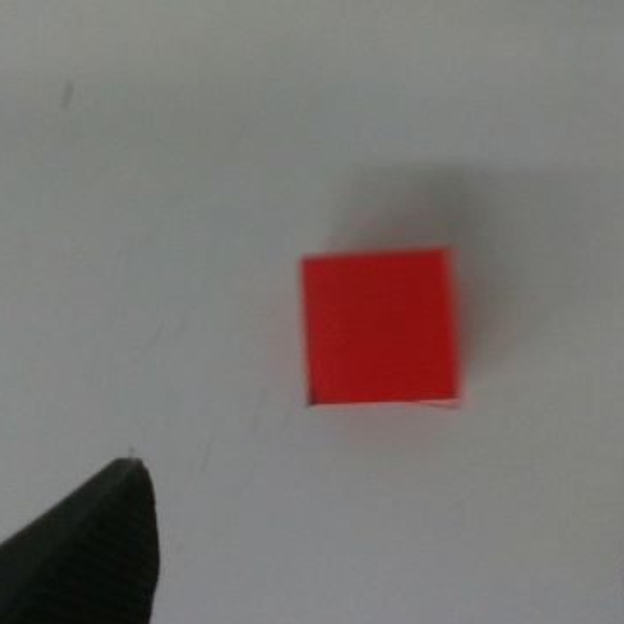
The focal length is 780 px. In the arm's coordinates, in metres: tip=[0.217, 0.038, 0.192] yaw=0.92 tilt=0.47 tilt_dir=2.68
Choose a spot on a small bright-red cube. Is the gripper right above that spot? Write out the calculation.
Small bright-red cube: pixel (378, 302)
Where the gripper would land: (413, 445)
Offset right in the picture ≈ -0.010 m
Offset up in the picture ≈ 0.049 m
Picture right, in the arm's axes = (cos(yaw), sin(yaw)) = (cos(0.92), sin(0.92)) = (0.606, 0.796)
Picture up, in the arm's axes = (-sin(yaw), cos(yaw)) = (-0.796, 0.606)
Move = offset right * picture right + offset up * picture up = -0.010 * (0.606, 0.796) + 0.049 * (-0.796, 0.606) = (-0.045, 0.022) m
Target = tip + move = (0.217, 0.038) + (-0.045, 0.022) = (0.172, 0.060) m
Distance to move = sqrt((-0.045)^2 + 0.022^2) = 0.050 m
Lined up (within 0.02 m)? 0.050 >= 0.02, so no
